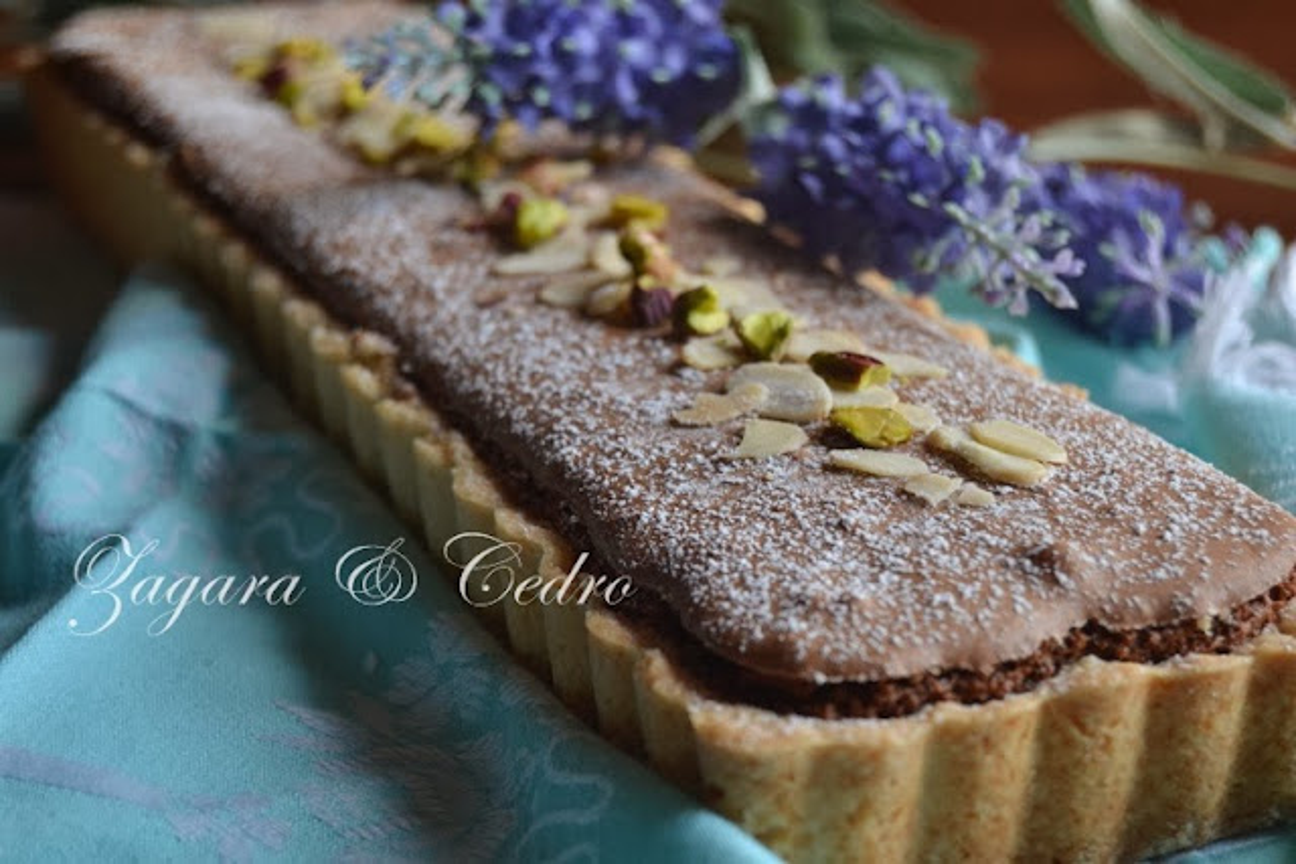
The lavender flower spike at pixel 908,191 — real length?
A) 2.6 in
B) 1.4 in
A
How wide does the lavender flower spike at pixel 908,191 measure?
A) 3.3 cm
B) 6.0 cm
A
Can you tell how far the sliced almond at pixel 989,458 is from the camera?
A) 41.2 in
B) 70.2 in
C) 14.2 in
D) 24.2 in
C
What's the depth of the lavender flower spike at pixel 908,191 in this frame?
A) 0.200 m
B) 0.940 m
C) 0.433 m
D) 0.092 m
C
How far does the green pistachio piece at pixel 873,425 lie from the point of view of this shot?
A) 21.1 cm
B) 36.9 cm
B
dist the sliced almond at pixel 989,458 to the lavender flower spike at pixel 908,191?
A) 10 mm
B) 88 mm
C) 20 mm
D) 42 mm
B
